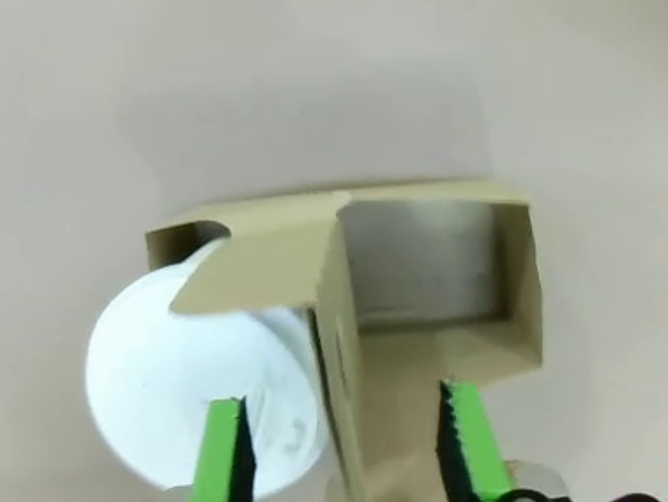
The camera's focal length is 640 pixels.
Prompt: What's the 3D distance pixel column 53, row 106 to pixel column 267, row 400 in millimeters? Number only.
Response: 271

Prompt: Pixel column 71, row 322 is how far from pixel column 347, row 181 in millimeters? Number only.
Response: 199

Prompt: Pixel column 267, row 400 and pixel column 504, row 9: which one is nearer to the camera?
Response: pixel column 267, row 400

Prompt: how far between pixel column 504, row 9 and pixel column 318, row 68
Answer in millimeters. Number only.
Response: 113

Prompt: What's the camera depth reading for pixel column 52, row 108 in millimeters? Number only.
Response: 366

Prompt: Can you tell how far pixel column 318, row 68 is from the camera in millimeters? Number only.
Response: 355

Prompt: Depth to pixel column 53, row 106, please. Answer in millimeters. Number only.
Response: 365

